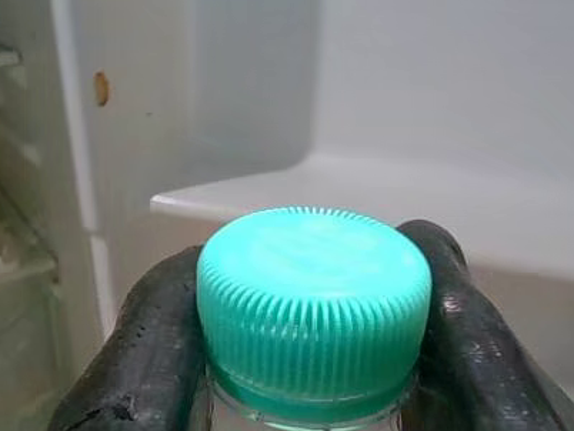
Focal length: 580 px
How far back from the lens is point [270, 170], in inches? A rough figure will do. 11 inches
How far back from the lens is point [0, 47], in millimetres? 444 millimetres
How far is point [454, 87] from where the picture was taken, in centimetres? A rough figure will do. 27 centimetres
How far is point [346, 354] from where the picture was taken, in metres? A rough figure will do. 0.06 metres
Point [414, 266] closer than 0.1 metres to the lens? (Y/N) Y
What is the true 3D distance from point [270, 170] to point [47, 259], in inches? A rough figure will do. 12 inches
